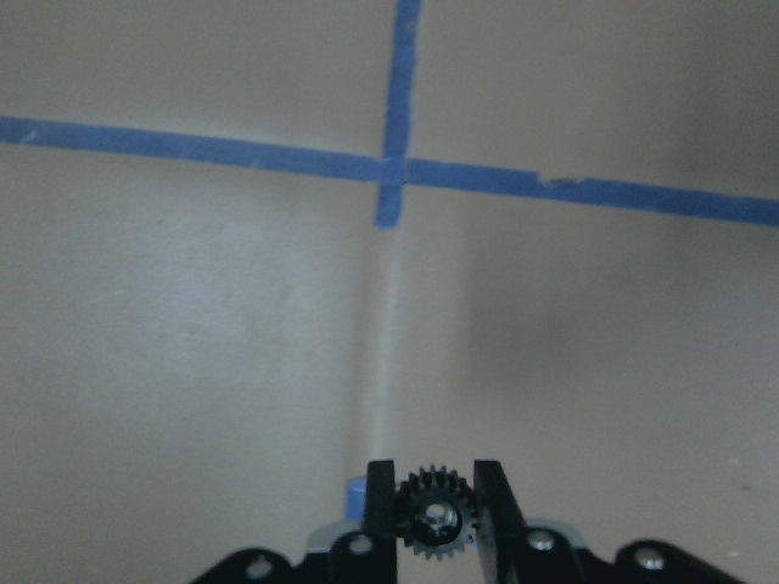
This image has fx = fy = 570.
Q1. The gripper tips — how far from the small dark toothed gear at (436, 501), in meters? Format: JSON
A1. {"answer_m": 0.021}

